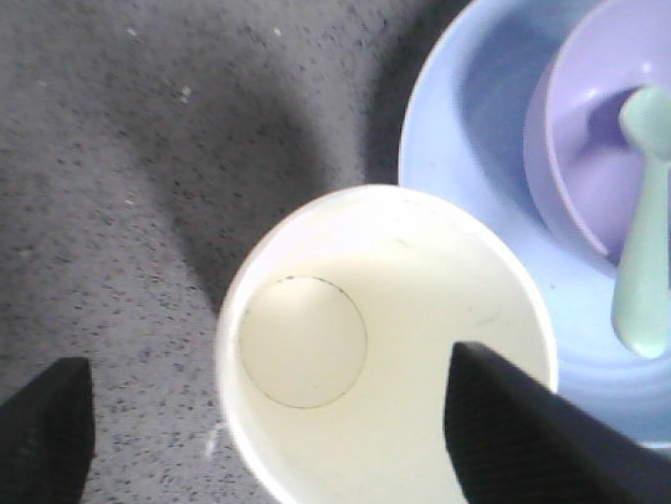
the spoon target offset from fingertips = 18 cm to the right, 2 cm up and 19 cm forward
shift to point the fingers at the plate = 9 cm to the right and 1 cm up
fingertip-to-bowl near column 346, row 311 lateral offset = 4 cm to the right
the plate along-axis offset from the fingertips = 18 cm
